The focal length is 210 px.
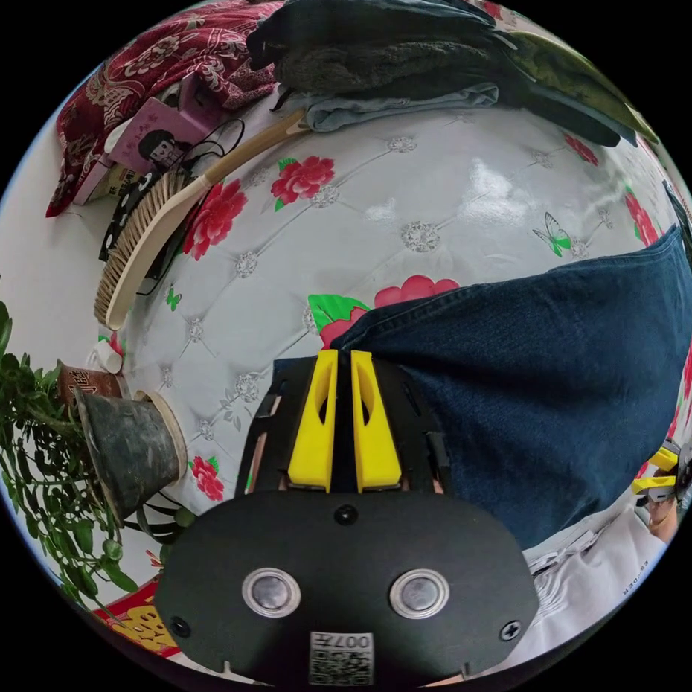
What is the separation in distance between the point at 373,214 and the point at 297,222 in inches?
3.42

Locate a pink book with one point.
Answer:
(151, 141)

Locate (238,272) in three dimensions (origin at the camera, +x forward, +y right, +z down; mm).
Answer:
(234, -134, -92)

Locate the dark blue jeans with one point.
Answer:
(542, 391)

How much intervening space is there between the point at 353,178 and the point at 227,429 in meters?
0.351

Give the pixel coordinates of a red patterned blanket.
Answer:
[155,56]

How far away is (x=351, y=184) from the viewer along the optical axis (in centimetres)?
19.6

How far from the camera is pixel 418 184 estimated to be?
0.178 meters

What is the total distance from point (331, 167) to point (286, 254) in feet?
0.413

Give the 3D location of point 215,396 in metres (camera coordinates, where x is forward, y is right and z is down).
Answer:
(0.248, -0.178, 0.067)

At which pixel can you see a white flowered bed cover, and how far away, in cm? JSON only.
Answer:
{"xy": [408, 212], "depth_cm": 18.1}

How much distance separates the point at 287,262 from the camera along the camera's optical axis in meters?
0.215

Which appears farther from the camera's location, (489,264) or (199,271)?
(199,271)

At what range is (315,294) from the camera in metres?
0.206

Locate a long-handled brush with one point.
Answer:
(170, 212)

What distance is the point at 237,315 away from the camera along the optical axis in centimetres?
23.3

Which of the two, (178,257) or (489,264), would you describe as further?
(178,257)

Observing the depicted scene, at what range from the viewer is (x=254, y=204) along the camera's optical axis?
230mm

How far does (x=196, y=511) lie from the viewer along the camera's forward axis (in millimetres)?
284

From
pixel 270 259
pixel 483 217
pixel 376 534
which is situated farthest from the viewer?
pixel 270 259

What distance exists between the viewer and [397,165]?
0.183 metres

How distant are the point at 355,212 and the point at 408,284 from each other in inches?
3.85

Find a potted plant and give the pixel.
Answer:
(117,450)
